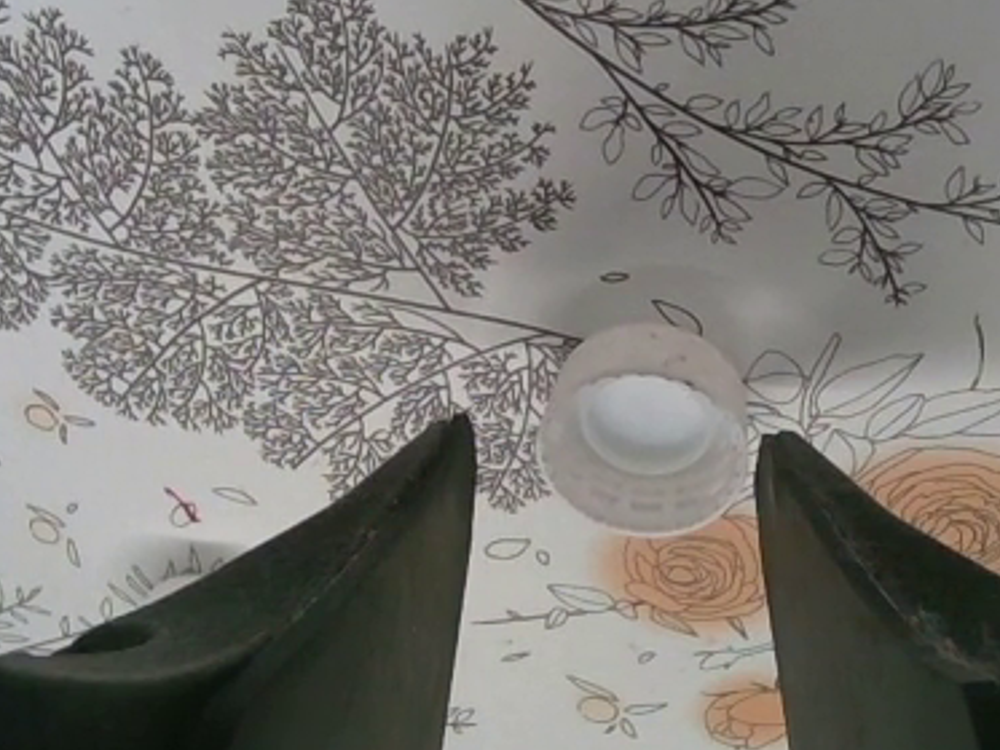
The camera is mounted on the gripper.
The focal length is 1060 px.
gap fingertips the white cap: 5mm
